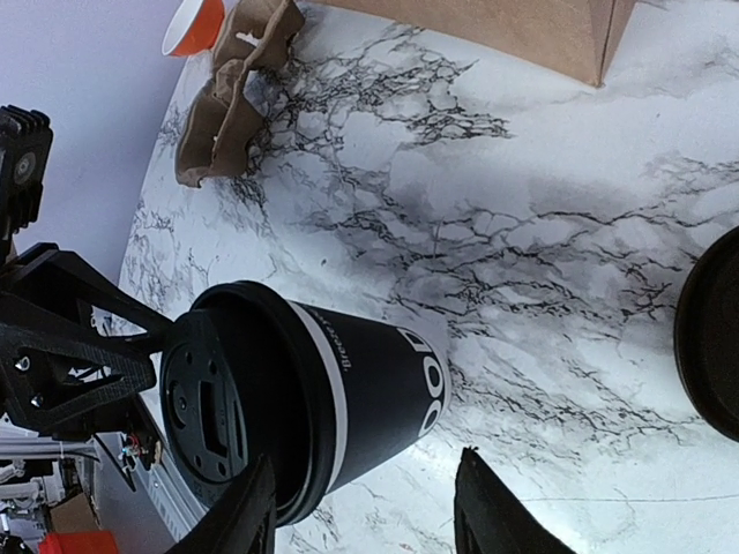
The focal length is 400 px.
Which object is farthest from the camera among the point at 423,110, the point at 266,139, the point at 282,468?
the point at 266,139

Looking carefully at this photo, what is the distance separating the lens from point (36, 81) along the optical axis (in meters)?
0.412

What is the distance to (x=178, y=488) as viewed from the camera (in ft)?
1.253

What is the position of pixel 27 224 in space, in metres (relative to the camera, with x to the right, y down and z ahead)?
(-0.154, -0.023, 0.139)

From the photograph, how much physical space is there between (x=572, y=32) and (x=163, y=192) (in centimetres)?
50.4

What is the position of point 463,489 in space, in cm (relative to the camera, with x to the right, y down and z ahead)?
(2.5, 5.2, 8.4)

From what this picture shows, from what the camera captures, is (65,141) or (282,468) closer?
(282,468)

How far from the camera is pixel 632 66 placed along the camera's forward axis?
0.488 feet

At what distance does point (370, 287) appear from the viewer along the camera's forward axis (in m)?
0.240

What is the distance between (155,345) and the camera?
0.179m

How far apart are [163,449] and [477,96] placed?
1.606ft

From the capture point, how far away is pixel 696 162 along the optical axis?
0.129m

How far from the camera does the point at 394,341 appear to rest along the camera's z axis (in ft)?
0.509

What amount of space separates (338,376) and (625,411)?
12.7cm

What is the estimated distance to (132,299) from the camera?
173 millimetres

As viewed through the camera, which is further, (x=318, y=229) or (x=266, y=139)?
(x=266, y=139)

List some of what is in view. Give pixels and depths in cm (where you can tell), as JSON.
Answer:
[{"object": "orange cup", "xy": [192, 23], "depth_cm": 39.8}, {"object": "cardboard cup carrier", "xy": [225, 99]}]

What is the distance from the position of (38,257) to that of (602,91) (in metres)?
0.302
